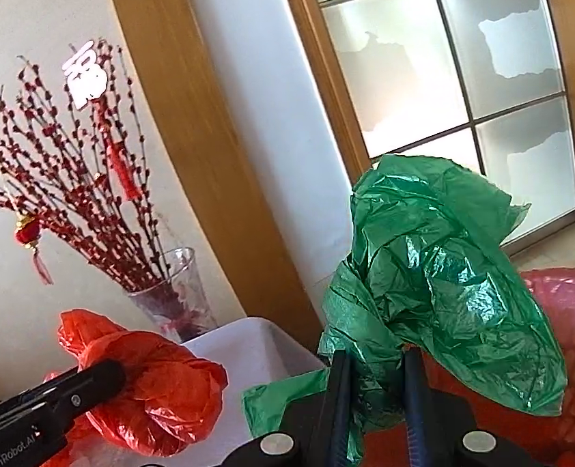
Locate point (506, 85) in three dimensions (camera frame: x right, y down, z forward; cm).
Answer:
(73.3, -53.4, 126.1)

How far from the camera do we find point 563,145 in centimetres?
136.0

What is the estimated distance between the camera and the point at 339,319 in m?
0.120

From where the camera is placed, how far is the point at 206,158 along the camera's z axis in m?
0.911

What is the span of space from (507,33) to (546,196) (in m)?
0.667

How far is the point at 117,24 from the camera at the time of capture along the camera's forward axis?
2.674 ft

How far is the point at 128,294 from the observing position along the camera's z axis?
0.639m

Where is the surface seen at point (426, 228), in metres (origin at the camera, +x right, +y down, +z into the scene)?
(0.040, -0.002, 0.117)

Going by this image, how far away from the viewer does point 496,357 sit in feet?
0.341

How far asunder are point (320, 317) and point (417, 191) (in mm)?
994

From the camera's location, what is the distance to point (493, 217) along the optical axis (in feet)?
0.401

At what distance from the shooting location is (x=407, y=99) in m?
1.240

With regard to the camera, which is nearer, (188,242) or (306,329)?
(188,242)

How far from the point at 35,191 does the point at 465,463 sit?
0.613 meters

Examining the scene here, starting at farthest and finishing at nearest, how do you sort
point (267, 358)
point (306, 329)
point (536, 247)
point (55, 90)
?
point (536, 247) → point (306, 329) → point (55, 90) → point (267, 358)

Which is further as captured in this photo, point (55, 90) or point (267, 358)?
point (55, 90)

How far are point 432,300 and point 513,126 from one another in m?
1.475

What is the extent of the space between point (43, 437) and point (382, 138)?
1.268m

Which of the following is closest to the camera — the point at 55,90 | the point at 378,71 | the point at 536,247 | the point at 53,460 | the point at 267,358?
the point at 53,460

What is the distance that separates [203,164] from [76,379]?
0.776m

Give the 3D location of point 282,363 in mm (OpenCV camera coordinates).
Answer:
(-8, 128, 407)

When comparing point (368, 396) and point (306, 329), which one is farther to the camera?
point (306, 329)

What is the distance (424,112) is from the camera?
1.261m
